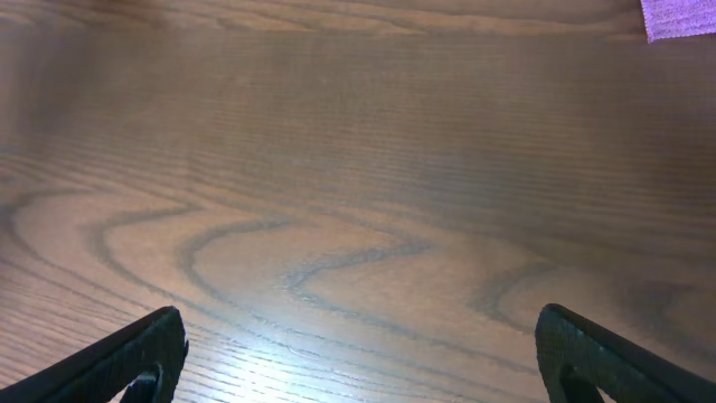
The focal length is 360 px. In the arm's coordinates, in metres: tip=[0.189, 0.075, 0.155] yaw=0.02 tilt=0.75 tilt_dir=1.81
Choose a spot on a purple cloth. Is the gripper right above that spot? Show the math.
Purple cloth: at (677, 18)
Spot straight below the gripper: (403, 320)
Error right in the image ≈ 0.202 m
Error up in the image ≈ 0.205 m
Image right, in the arm's axes = (cos(yaw), sin(yaw)) = (cos(0.02), sin(0.02)) = (1.000, 0.020)
Image up, in the arm's axes = (-sin(yaw), cos(yaw)) = (-0.020, 1.000)
Move = error right × image right + error up × image up = 0.202 × (1.000, 0.020) + 0.205 × (-0.020, 1.000) = (0.198, 0.209) m
New position = tip + move = (0.189, 0.075) + (0.198, 0.209) = (0.387, 0.284) m
Length of the move = √(0.198² + 0.209²) = 0.288 m
Lined up (within 0.02 m)? 0.288 ≥ 0.02, so no
